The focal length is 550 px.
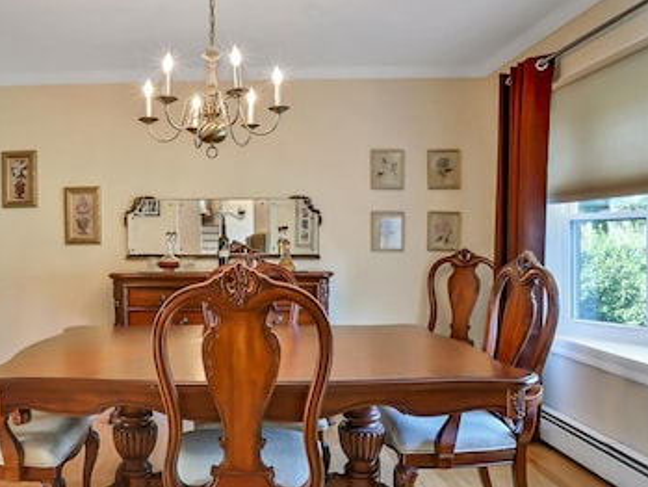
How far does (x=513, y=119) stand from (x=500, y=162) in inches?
10.8

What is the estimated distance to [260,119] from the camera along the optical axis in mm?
4058

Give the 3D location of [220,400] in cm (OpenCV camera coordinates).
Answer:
(-29, 43, 148)

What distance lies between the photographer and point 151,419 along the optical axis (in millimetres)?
2100

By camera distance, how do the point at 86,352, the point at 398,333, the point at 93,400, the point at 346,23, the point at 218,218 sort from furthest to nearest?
1. the point at 218,218
2. the point at 346,23
3. the point at 398,333
4. the point at 86,352
5. the point at 93,400

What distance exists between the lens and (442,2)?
3.10 metres

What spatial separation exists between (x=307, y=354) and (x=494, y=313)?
902mm

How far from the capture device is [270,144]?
401 centimetres

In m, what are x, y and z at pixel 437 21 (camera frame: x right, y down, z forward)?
(0.61, -1.25, 3.35)

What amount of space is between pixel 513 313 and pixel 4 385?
188 cm

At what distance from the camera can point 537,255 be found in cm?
340

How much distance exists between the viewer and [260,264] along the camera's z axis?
2.56 m

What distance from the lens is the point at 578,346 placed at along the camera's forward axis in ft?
10.5

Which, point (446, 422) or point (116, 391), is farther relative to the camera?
point (446, 422)

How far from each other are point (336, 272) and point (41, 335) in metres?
2.24

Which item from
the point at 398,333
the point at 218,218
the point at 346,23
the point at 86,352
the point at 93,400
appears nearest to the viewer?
the point at 93,400

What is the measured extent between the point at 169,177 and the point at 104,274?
859 mm

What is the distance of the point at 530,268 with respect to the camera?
2.29 meters

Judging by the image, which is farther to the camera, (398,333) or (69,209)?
(69,209)

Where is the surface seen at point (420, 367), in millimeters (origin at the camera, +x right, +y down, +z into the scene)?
(304, 411, 1914)

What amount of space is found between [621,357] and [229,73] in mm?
2823

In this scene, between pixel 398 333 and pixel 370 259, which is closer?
pixel 398 333

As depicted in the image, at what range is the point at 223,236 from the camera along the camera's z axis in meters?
3.95
